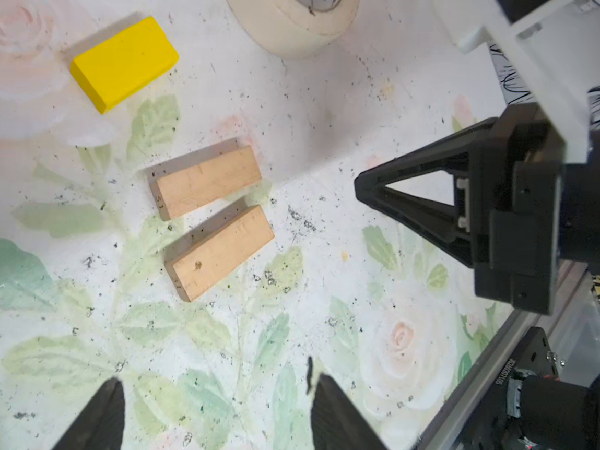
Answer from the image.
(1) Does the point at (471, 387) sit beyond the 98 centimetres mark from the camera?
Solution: No
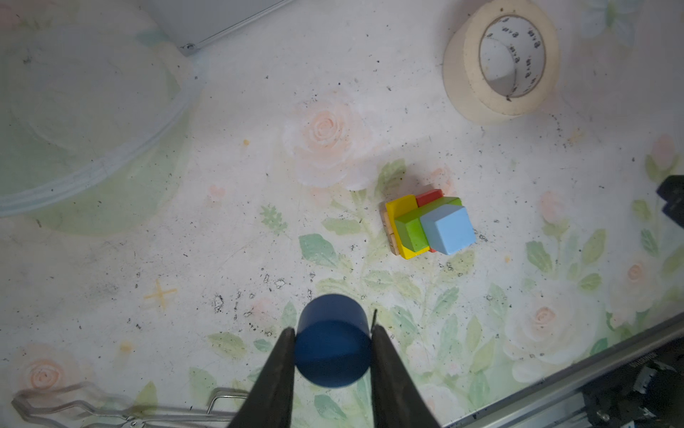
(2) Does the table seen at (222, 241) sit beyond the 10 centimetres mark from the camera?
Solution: Yes
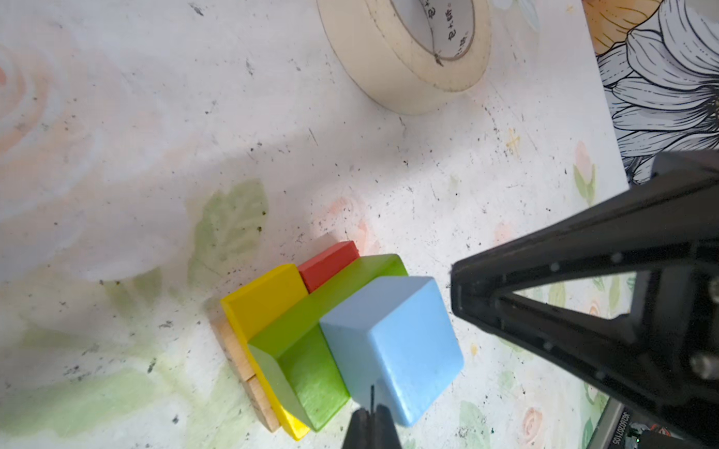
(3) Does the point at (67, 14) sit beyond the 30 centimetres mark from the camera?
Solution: No
